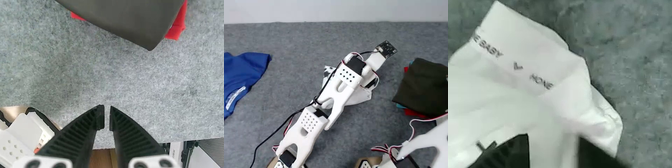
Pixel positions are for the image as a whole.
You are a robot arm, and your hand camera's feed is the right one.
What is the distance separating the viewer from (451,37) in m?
0.155

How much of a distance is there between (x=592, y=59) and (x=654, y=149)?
59 millimetres

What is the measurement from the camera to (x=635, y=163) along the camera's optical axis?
17.6cm

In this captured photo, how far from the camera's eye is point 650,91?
0.544 ft

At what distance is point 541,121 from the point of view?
0.158 meters

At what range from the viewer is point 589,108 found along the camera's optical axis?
161 mm

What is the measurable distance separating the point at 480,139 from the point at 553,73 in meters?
0.048

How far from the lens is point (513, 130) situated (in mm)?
155

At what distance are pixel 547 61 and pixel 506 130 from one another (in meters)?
0.039

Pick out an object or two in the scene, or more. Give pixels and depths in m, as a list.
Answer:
- white shirt [499,85]: 0.153 m

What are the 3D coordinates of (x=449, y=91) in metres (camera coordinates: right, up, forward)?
(-0.052, -0.003, 0.151)

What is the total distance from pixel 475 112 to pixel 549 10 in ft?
0.196

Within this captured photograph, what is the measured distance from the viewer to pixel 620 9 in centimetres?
15.4

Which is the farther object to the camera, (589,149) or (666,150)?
(666,150)

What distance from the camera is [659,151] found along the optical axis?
0.574 ft

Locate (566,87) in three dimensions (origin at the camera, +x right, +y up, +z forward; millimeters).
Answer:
(3, -1, 160)
